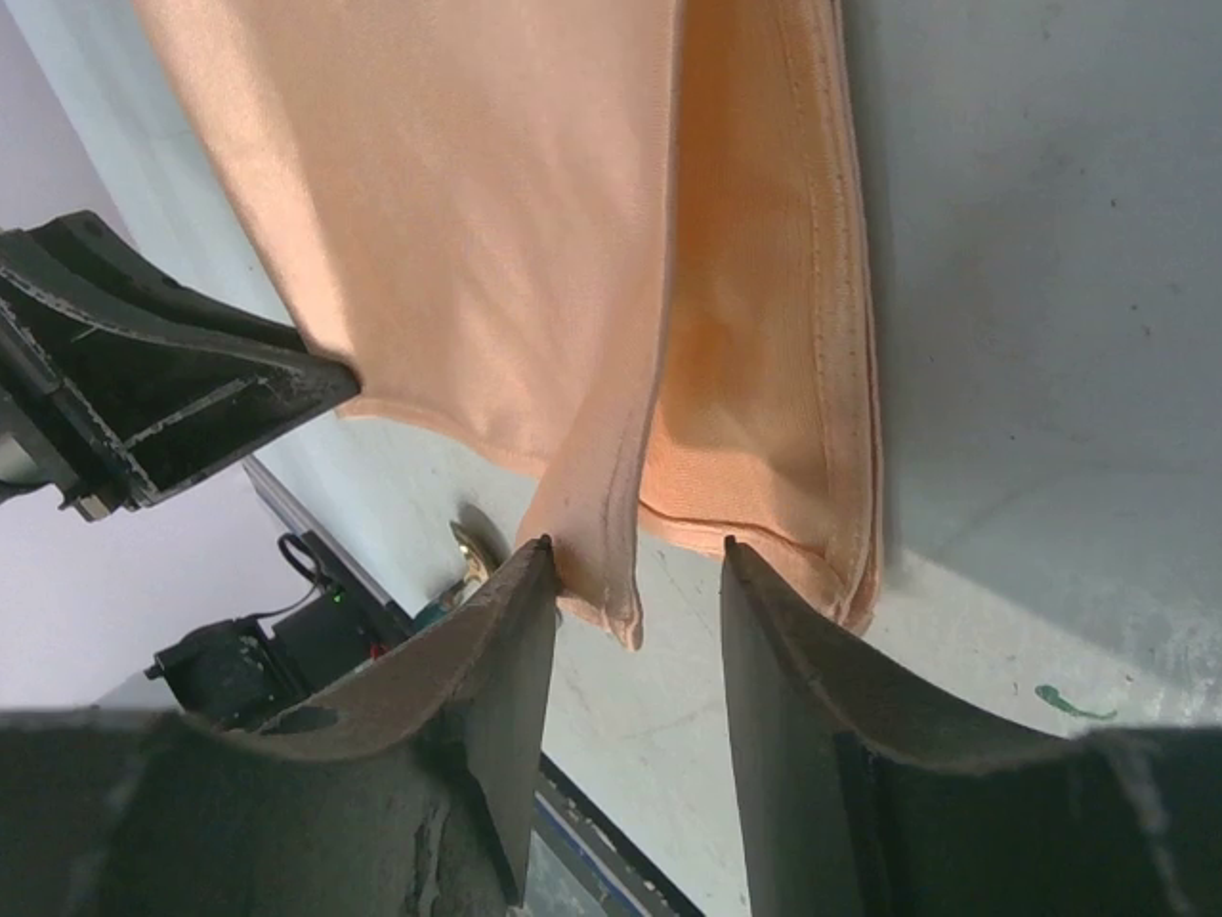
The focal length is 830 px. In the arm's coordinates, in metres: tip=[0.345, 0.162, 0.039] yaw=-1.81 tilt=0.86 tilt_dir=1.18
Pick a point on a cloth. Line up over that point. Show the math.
Cloth: at (539, 180)
Spot straight below the gripper: (635, 552)
Offset right in the image ≈ -0.052 m
Offset up in the image ≈ 0.046 m
Image right, in the arm's axes = (cos(yaw), sin(yaw)) = (cos(-1.81), sin(-1.81)) = (-0.237, -0.972)
Image up, in the arm's axes = (-sin(yaw), cos(yaw)) = (0.972, -0.237)
Move = offset right × image right + offset up × image up = -0.052 × (-0.237, -0.972) + 0.046 × (0.972, -0.237) = (0.057, 0.040) m
Goal = tip + move = (0.345, 0.162) + (0.057, 0.040) = (0.402, 0.202) m
Length of the move = √(0.057² + 0.040²) = 0.070 m
Lined up already (within 0.02 m)? 0.070 ≥ 0.02, so no
